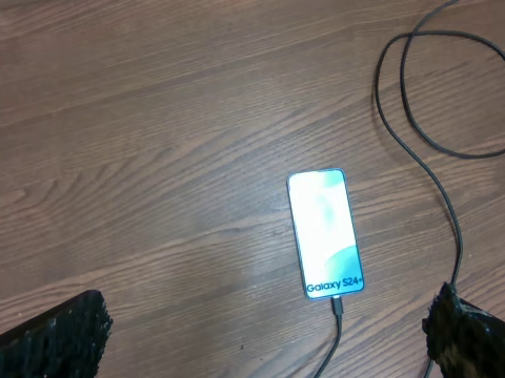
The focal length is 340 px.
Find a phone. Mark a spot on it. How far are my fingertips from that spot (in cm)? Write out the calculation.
Where the fingertips would meet: at (271, 310), depth ≈ 9.5 cm
Phone: at (330, 264), depth ≈ 42.7 cm
Ahead = object depth − fingertip depth = 42.7 − 9.5 = 33.2 cm
Right of the fingertips ≈ 7.1 cm
Down from the fingertips ≈ 5.9 cm
Straight-line distance = √(ahead² + right² + down²) = √(33.2² + 7.1² + 5.9²) = 34.5 cm
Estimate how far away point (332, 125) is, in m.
0.47
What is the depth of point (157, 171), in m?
0.44
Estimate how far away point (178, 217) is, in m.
0.43
